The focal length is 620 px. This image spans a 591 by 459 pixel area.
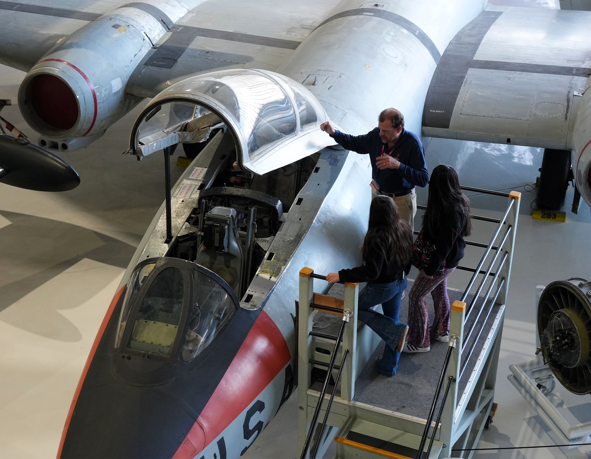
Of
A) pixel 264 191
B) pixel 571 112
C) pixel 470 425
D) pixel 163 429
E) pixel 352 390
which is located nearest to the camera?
pixel 163 429

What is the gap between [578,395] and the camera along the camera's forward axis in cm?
634

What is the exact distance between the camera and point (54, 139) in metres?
8.64

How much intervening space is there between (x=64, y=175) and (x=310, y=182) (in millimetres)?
3345

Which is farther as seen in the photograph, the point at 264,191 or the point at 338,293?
the point at 264,191

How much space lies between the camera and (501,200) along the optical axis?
10375 mm

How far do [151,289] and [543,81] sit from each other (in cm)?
633

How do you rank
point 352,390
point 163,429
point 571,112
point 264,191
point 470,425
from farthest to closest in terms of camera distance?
point 571,112, point 264,191, point 470,425, point 352,390, point 163,429

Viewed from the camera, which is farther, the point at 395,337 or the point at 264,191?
the point at 264,191

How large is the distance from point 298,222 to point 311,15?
20.2 feet

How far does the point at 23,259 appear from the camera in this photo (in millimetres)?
8898

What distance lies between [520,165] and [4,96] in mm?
11562

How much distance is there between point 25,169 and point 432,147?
24.3 feet

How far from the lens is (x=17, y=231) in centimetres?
959

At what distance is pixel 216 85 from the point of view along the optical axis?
4891 mm

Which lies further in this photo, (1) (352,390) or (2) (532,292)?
(2) (532,292)

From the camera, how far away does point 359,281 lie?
423 cm

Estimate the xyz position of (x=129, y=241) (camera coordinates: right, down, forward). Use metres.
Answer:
(-2.47, 0.18, 9.31)

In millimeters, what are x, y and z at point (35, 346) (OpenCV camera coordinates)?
(-3028, 1369, 7270)

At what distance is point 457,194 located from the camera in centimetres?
448

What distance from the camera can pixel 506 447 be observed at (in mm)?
6059

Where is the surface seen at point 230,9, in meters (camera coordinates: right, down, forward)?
(-1.11, -3.76, 10.68)

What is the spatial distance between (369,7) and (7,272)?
624 centimetres
